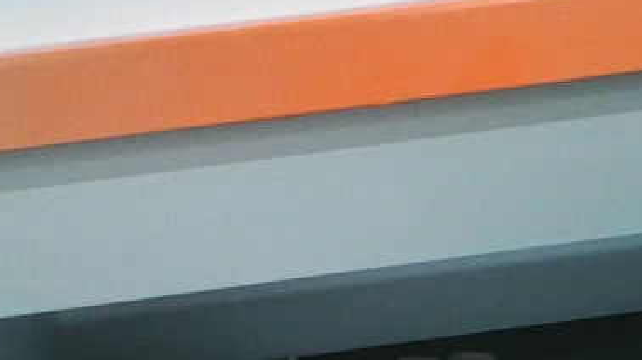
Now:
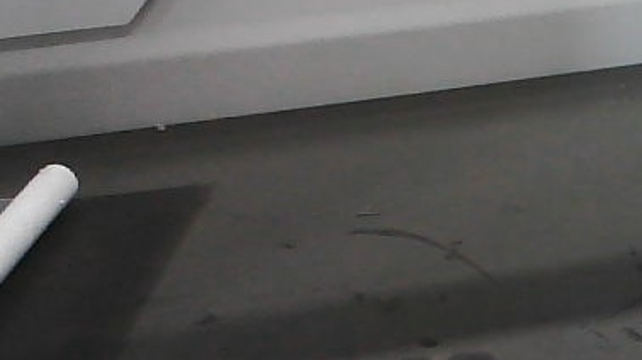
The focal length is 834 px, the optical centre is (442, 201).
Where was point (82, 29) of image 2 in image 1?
hidden
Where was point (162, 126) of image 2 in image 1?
[292, 359]
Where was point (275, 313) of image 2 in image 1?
out of view
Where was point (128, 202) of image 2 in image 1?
out of view
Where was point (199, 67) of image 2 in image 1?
[335, 299]
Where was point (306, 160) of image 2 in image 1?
out of view
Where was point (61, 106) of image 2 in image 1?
[197, 340]
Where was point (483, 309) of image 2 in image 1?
out of view
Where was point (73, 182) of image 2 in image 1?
out of view
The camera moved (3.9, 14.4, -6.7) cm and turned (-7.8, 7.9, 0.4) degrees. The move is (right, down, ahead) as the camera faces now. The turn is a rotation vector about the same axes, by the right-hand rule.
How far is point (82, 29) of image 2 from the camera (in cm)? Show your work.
Same point in image 1: hidden, so can't triangulate
Depth: about 95.3 cm
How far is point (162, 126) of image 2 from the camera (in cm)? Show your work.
Same point in image 1: (292, 359)
Lens distortion: small
With the camera's turn undone = (292, 359) rotated by (7.8, -7.9, -0.4) degrees = (174, 248)
Shift in y = 248 - 126 = 122 px
Pixels from centre = 248 - 201 = 47 px
Depth = (focal length * move down - pixels from centre * move ahead) / shift = (834 * 14.4 - 47 * (-6.7)) / 122 = (12009.6 - (-314.9)) / 122 = 12324.5 / 122 = 101.0 cm
